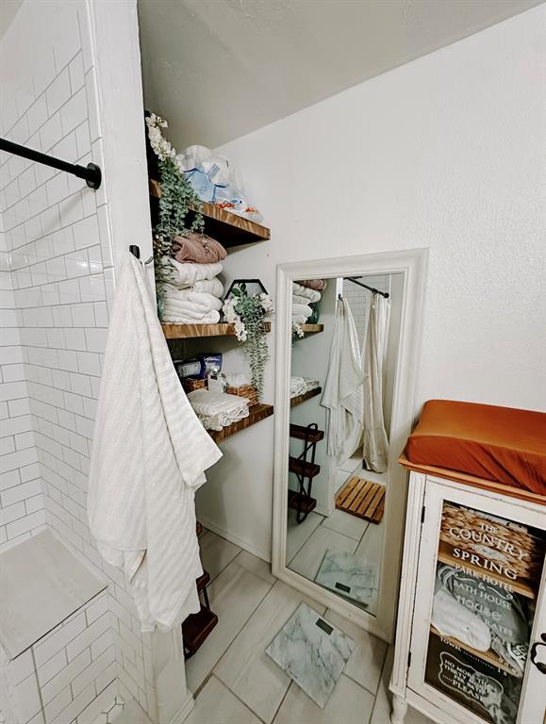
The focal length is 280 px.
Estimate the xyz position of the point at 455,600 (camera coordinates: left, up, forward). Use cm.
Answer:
(-56, -73, 85)

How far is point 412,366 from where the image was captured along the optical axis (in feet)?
3.28

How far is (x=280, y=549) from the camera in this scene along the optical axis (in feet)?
4.81

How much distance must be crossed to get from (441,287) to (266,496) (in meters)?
1.29

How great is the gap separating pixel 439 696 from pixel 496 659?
0.82 ft

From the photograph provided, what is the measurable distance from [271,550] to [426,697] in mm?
842

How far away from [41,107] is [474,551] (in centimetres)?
177

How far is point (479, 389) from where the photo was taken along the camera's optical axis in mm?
915

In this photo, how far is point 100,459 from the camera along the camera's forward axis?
697mm

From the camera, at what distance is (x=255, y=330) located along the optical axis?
1279mm

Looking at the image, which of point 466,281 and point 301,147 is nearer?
point 466,281

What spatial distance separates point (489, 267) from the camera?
0.86 m

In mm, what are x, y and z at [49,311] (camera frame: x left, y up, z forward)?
(769, 174, 953)

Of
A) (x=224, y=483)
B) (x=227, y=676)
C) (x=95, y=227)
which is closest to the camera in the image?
(x=95, y=227)

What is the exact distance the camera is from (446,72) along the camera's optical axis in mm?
863

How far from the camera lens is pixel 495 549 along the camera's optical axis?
75cm

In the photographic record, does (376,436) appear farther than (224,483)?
No

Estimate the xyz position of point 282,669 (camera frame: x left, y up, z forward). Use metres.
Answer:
(-0.04, -1.21, 1.09)

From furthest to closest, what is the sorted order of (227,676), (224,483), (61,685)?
(224,483)
(227,676)
(61,685)

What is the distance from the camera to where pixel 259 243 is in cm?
134

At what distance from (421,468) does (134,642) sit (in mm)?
1063

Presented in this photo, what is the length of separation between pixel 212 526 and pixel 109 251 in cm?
177

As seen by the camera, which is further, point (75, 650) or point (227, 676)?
point (227, 676)
